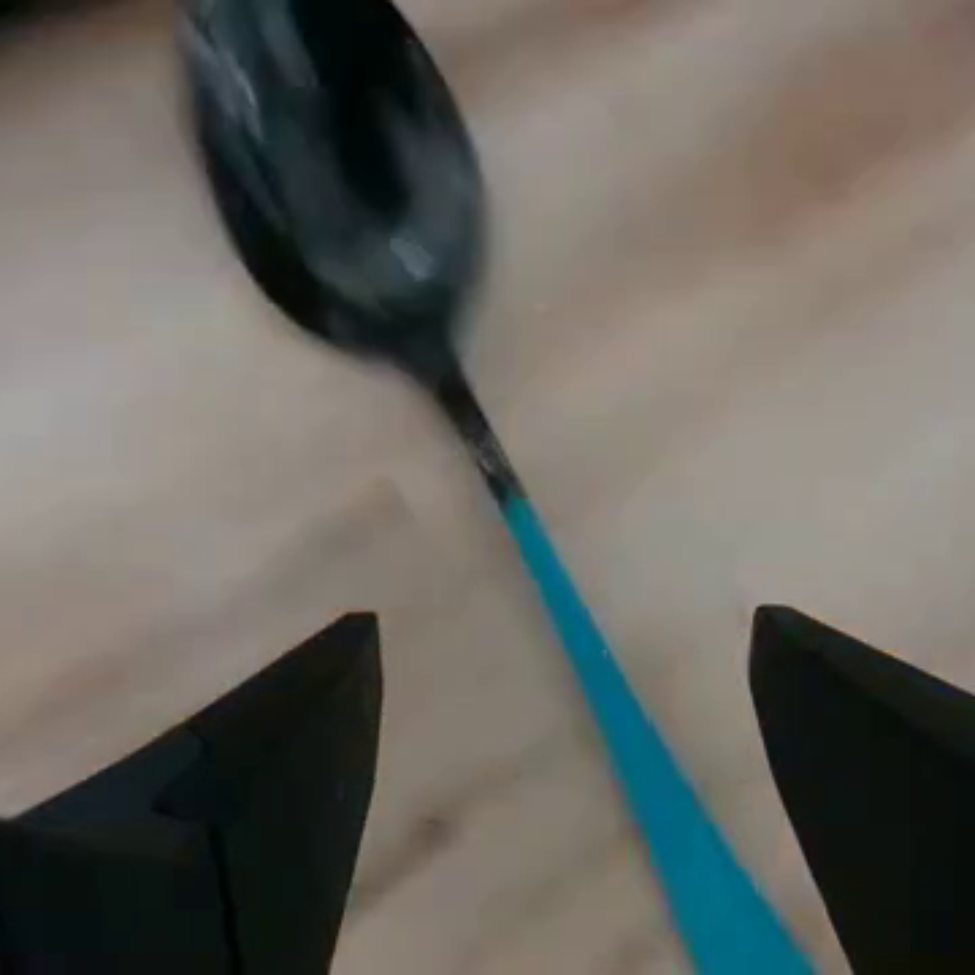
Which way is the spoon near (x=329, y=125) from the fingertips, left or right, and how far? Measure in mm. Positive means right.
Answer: -34
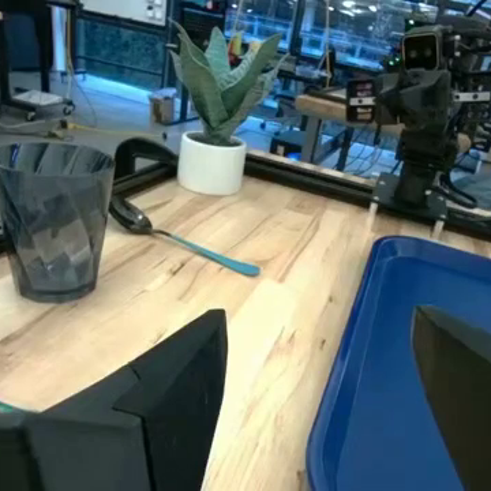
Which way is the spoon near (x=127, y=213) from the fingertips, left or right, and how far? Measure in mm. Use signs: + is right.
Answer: -184
